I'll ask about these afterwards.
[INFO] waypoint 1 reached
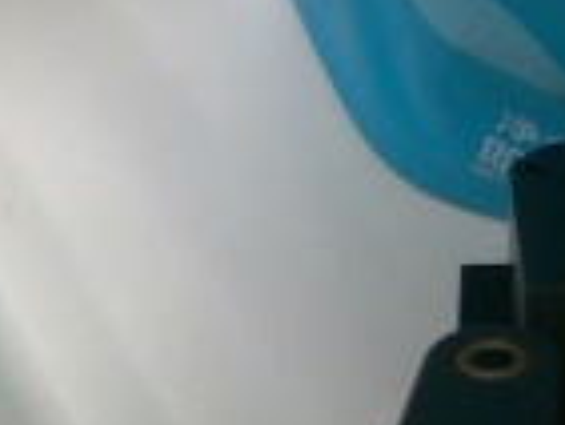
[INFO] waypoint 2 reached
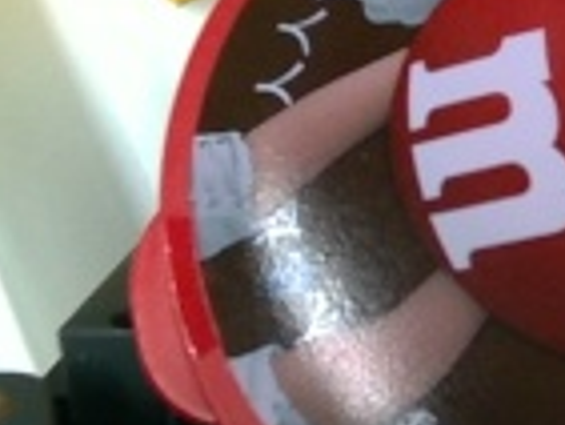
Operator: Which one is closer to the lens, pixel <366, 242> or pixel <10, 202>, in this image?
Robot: pixel <366, 242>
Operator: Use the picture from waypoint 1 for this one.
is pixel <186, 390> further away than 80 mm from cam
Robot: yes
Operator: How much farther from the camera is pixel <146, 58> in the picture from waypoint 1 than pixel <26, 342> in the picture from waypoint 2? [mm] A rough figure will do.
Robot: 20
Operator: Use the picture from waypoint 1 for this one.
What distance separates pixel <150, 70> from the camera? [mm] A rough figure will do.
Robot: 153
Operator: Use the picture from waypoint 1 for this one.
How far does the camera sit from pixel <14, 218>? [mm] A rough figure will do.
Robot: 145
